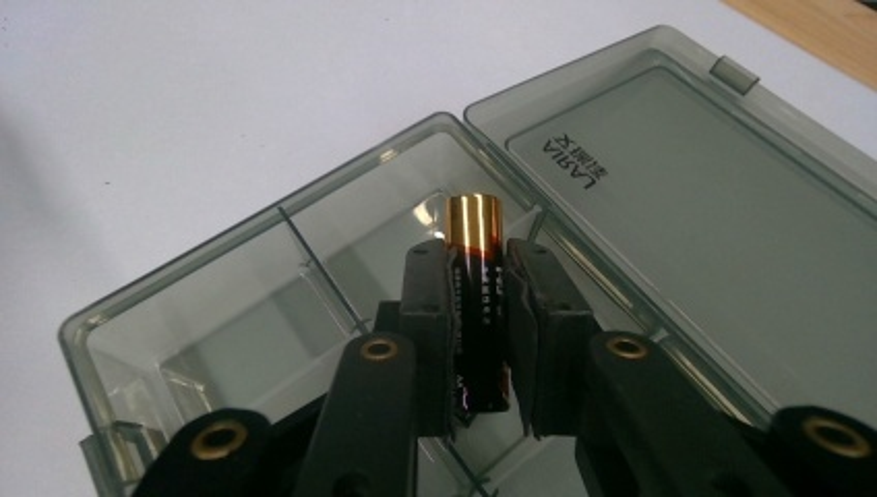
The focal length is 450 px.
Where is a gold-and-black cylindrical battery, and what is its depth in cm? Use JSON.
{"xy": [472, 232], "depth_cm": 9.5}
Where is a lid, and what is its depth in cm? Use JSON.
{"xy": [681, 170], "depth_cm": 19.2}
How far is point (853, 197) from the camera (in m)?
0.18
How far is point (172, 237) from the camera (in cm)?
17.8
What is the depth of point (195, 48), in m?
0.23
